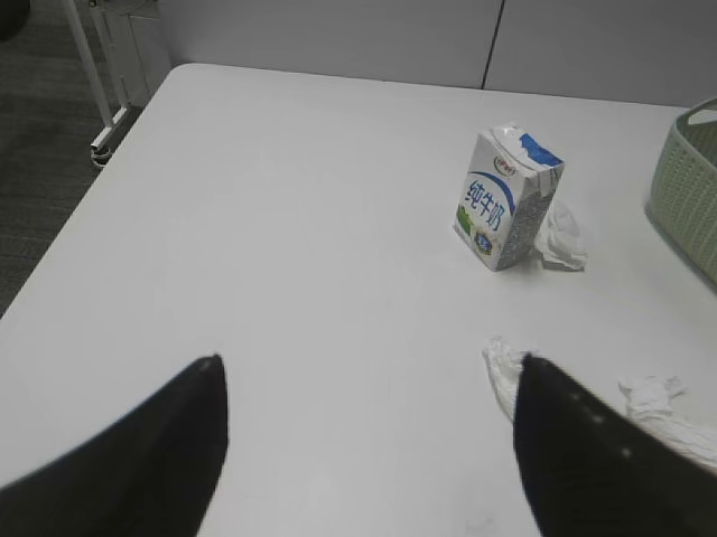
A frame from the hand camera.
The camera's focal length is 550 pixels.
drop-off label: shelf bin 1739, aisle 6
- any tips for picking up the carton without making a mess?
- grip its sides gently, don't squeeze
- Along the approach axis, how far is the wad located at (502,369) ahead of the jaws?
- 25.5 centimeters.
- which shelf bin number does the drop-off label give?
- the label says shelf bin 1739.
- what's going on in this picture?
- a milk carton and some crumpled white tissues sit on a white table, with part of a green basket at the right edge and two dark, blurry gripper fingers at the bottom.
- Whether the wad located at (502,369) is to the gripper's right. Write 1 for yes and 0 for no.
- 1
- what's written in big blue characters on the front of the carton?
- 纯牛奶
